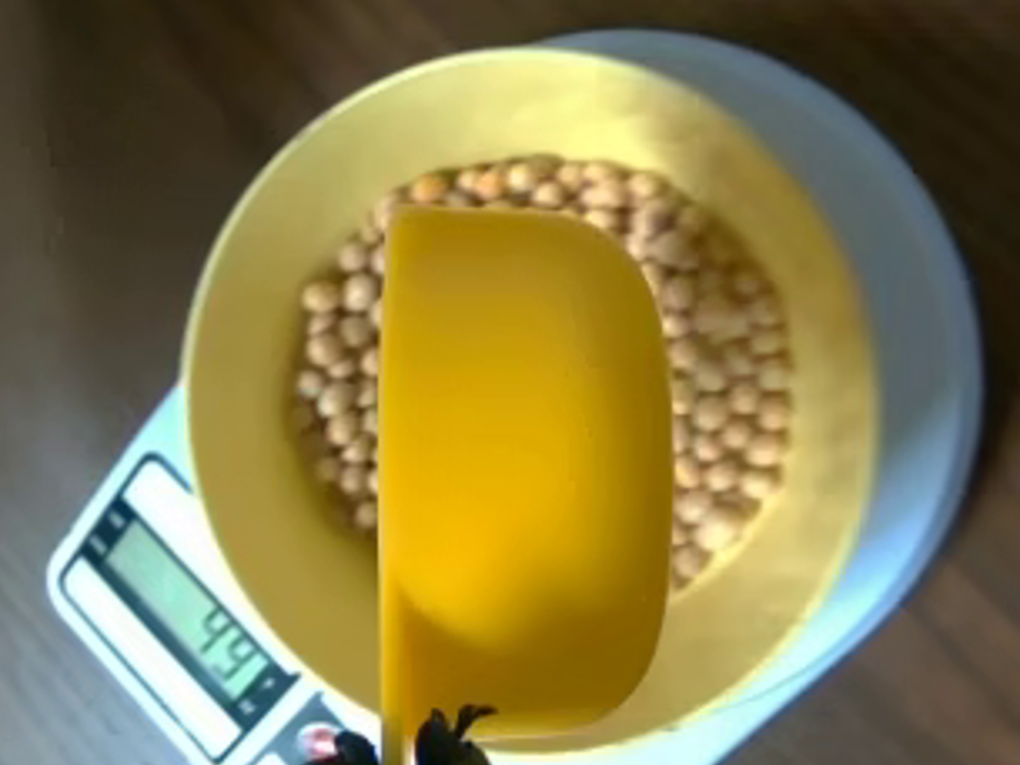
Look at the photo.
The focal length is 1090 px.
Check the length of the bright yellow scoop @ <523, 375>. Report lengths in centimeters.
about 5.7 centimeters
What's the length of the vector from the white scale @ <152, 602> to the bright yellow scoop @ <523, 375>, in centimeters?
about 19.5 centimeters
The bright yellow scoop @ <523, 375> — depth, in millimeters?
about 112 millimeters
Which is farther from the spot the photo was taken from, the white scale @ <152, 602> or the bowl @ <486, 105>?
the white scale
